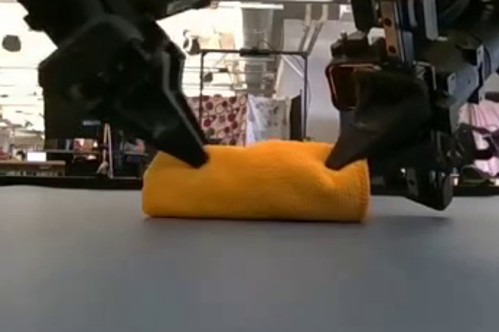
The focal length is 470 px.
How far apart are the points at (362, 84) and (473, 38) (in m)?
0.10
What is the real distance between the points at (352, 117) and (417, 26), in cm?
7.2
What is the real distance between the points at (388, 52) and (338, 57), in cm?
7.2
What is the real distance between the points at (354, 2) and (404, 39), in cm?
4.2
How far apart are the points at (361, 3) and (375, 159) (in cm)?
10.7
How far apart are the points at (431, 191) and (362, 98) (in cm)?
11.6
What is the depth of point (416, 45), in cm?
37.3
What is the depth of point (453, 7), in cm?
40.6
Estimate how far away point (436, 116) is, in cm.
34.1
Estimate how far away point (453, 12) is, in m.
0.41
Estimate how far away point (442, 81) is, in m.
0.32
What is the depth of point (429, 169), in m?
0.33
